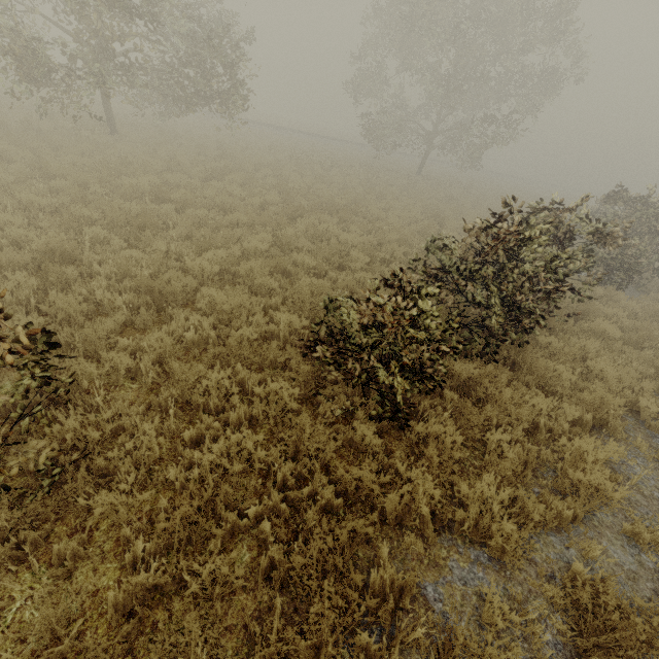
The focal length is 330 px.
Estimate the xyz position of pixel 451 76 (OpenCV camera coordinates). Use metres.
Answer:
(7.66, -15.87, 20.69)

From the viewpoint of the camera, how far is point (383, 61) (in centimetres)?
2483

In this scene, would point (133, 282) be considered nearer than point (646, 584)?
No

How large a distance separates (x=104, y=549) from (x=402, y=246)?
10.2 metres

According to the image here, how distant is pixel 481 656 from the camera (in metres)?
2.66

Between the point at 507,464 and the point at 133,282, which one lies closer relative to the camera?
the point at 507,464

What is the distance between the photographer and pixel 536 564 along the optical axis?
360cm

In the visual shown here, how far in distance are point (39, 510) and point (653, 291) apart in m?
20.6

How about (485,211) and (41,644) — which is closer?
(41,644)

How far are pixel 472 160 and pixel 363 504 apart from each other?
31.7 metres

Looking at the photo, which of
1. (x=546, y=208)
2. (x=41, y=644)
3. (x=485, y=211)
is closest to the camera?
(x=41, y=644)

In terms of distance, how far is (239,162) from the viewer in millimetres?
17641

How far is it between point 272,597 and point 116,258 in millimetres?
6360

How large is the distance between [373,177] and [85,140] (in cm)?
1573

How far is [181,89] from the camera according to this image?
15.0 m

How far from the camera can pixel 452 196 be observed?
2438cm

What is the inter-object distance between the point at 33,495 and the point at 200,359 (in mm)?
2630

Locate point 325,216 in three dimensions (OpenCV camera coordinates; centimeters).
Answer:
(-13, -422, 1232)

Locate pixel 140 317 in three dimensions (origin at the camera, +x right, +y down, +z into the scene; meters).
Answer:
(-3.17, -0.20, 5.54)

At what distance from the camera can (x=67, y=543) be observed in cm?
305

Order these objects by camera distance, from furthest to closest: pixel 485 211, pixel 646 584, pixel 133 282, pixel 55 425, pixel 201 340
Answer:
pixel 485 211 > pixel 133 282 > pixel 201 340 > pixel 646 584 > pixel 55 425

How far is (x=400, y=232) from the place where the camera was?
491 inches

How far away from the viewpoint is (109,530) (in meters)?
3.20
